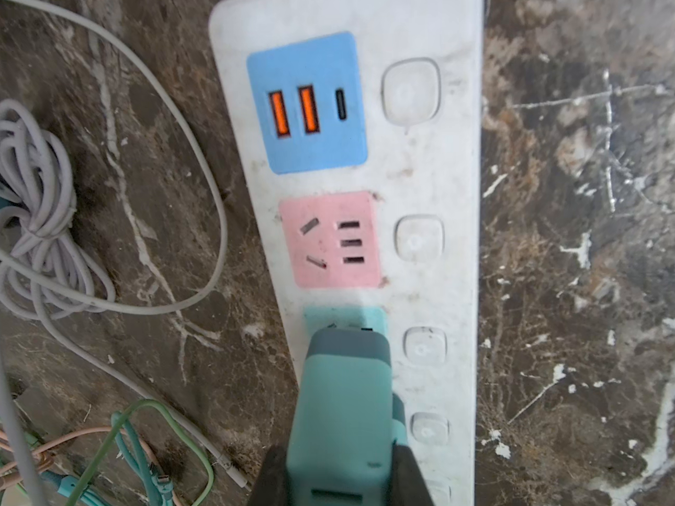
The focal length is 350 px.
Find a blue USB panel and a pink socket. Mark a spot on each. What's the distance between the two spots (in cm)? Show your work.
Blue USB panel: at (306, 103), depth ~ 10.8 cm
Pink socket: at (332, 239), depth ~ 12.5 cm
Offset across the image ~ 3.9 cm
Depth offset = 12.5 - 10.8 = 1.7 cm
Straight-line distance = sqrt(offset across the image**2 + depth offset**2) = sqrt(3.9**2 + 1.7**2) = 4.3 cm
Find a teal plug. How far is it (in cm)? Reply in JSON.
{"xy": [342, 417], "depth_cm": 9.0}
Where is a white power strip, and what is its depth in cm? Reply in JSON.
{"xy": [437, 179], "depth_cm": 10.8}
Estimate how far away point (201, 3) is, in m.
0.130
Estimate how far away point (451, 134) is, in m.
0.101
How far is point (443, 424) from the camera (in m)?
0.148
